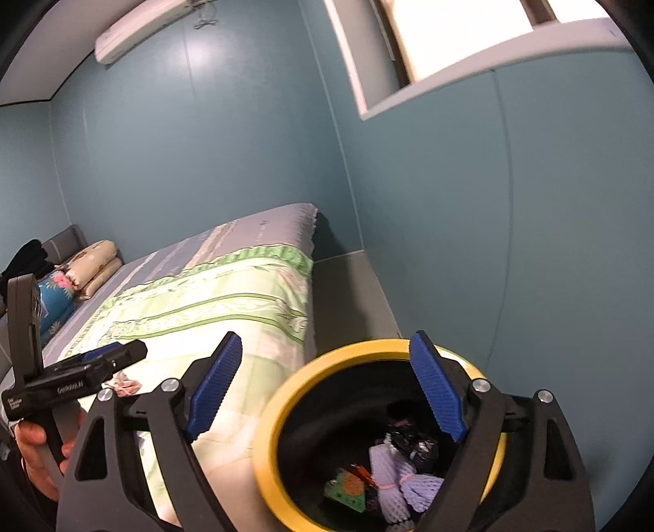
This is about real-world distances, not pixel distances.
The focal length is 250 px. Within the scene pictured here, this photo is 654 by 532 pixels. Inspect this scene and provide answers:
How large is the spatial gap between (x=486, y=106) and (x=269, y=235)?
995 millimetres

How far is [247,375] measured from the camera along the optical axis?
367 mm

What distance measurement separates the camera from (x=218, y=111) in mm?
1340

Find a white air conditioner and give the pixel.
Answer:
[143, 29]

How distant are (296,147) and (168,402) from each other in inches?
65.07

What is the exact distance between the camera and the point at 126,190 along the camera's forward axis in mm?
1504

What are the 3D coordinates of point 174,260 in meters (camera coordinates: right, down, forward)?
(-0.889, -0.033, 1.288)

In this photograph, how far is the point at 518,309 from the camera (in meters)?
0.221

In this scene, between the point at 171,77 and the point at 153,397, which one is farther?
the point at 171,77

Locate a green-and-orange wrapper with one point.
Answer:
(348,491)

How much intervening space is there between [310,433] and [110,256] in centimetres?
225.6

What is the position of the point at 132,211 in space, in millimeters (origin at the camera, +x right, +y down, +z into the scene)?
(-1597, -452, 1586)

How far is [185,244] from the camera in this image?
5.170ft

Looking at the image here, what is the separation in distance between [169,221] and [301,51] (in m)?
1.559

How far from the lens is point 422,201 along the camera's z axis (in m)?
0.463

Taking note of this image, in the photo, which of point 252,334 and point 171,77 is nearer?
point 252,334

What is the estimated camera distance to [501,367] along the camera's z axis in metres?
0.266

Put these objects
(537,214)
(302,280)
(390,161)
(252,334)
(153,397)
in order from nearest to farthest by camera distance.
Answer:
(153,397) → (537,214) → (252,334) → (390,161) → (302,280)

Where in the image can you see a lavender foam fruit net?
[392,487]

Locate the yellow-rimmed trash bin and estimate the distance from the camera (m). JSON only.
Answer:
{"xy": [278, 401], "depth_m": 0.276}

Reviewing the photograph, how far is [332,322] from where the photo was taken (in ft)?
4.086
